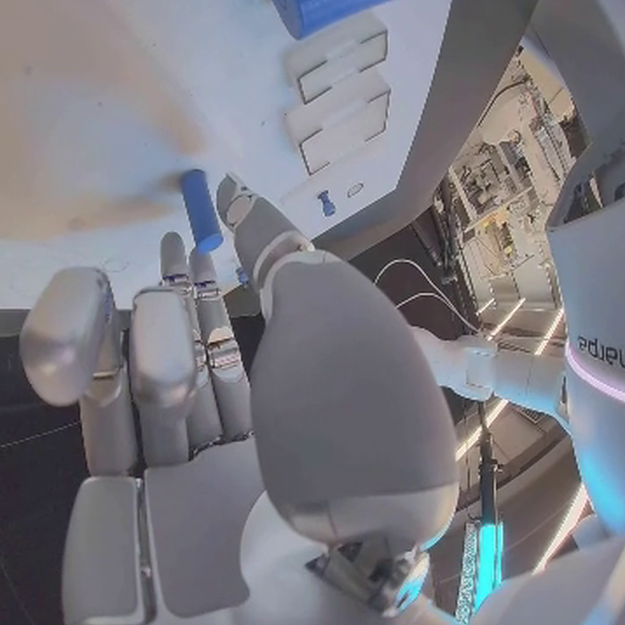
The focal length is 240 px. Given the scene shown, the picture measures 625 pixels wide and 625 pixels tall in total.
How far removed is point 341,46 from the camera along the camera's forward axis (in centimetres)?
9.8

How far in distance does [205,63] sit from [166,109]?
27mm

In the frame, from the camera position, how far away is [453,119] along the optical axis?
24.3 cm

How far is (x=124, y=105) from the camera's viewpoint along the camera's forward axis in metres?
0.07

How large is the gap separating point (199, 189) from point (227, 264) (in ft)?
0.59

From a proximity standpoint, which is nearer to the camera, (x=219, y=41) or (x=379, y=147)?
(x=219, y=41)

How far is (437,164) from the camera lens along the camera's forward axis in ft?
1.20

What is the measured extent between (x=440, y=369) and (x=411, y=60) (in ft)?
1.41

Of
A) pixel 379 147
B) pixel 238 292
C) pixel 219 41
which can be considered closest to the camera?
pixel 219 41

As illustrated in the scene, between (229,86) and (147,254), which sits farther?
(147,254)

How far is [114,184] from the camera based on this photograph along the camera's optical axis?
96 millimetres

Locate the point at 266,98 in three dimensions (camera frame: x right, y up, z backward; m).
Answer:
(-0.023, 0.099, -0.113)

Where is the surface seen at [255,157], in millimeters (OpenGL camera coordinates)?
(-38, 90, -153)

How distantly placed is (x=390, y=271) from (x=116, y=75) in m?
0.80

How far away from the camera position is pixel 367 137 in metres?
0.16

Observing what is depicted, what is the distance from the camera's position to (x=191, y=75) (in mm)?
77

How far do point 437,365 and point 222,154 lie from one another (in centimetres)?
46.4

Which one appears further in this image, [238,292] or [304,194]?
[238,292]

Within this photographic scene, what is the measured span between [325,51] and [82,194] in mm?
152

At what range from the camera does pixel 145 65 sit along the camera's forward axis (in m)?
0.06

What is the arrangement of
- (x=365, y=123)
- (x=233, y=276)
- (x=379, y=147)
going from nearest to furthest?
(x=365, y=123) < (x=379, y=147) < (x=233, y=276)

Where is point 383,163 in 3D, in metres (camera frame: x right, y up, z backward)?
(0.089, 0.141, -0.259)

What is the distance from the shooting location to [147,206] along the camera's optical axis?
0.423 ft
